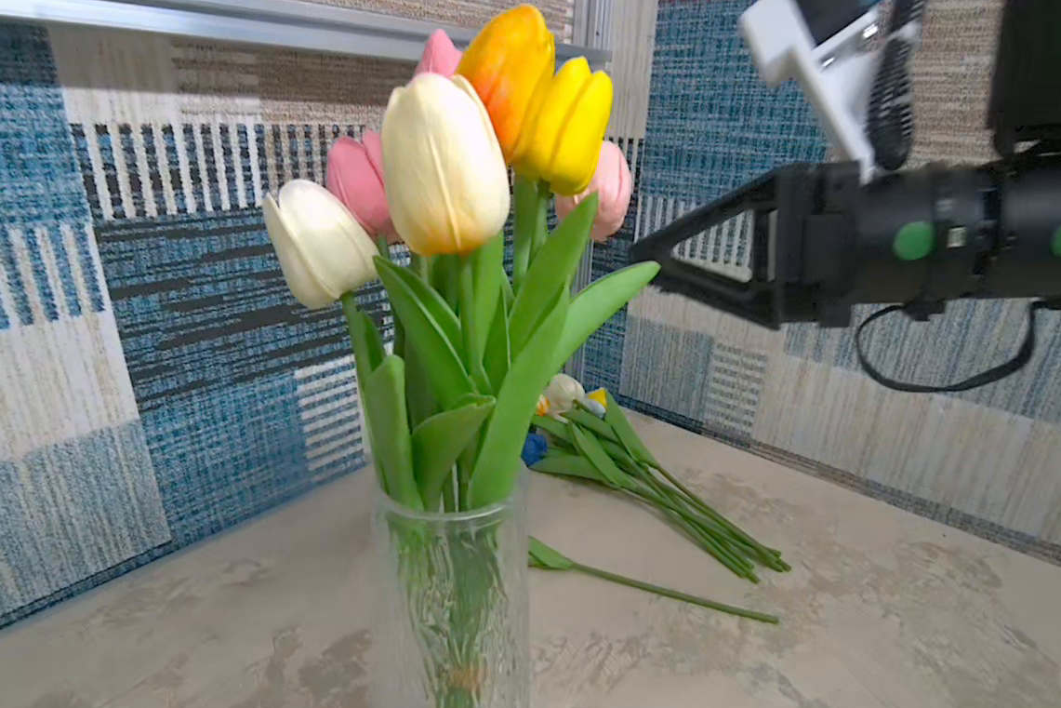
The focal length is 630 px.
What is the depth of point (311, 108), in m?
0.549
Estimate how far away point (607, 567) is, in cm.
53.6
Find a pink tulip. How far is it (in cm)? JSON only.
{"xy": [356, 155], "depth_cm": 25.4}
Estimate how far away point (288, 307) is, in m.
0.593
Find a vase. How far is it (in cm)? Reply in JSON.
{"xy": [449, 695], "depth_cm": 26.8}
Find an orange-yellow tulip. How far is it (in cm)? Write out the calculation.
Pixel: (505, 62)
Edge pixels: (463, 54), (538, 92)
Size in the image = √((538 − 463)² + (92 − 54)²) = 84 px
Real size ≈ 2.7 cm
Depth = focal length × real size ÷ size in the image = 630 × 2.7 ÷ 84 = 20.2 cm
